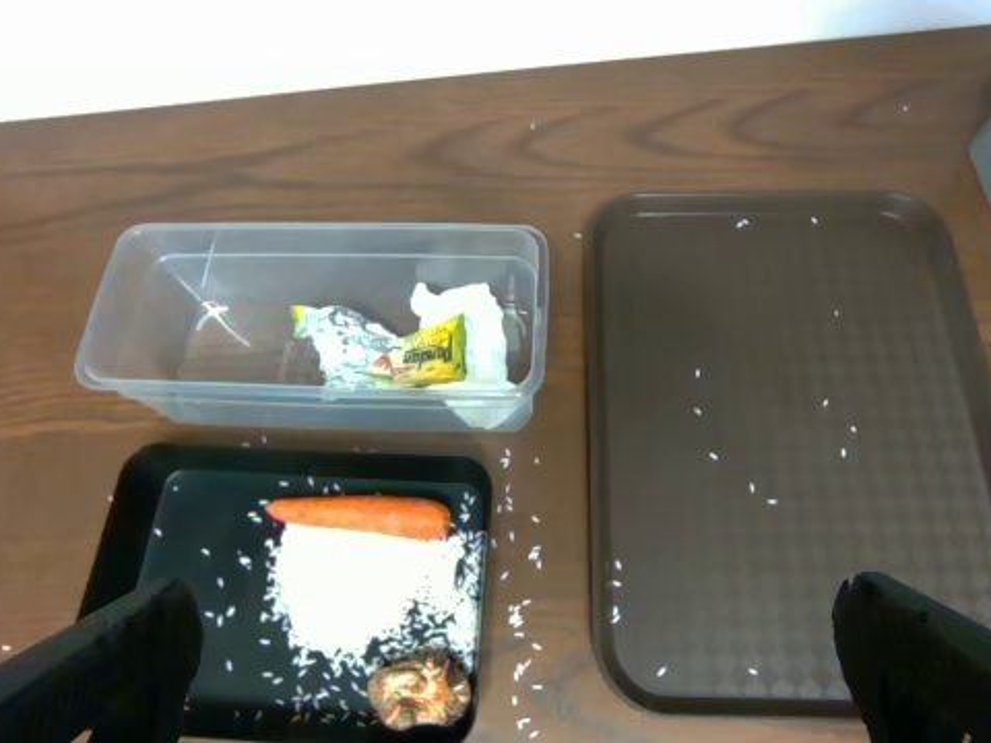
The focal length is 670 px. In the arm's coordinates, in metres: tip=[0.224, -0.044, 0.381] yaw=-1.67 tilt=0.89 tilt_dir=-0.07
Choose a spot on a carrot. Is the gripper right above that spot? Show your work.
Carrot: pixel (382, 514)
Where the gripper would land: (536, 667)
Error right in the picture ≈ -0.107 m
Error up in the picture ≈ 0.096 m
Picture right, in the arm's axes = (cos(yaw), sin(yaw)) = (cos(-1.67), sin(-1.67)) = (-0.099, -0.995)
Picture up, in the arm's axes = (-sin(yaw), cos(yaw)) = (0.995, -0.099)
Move = error right × picture right + error up × picture up = -0.107 × (-0.099, -0.995) + 0.096 × (0.995, -0.099) = (0.106, 0.097) m
Target = tip + move = (0.224, -0.044) + (0.106, 0.097) = (0.330, 0.053) m
Distance to move = √(0.106² + 0.097²) = 0.144 m
Lined up (within 0.02 m)? 0.144 ≥ 0.02, so no
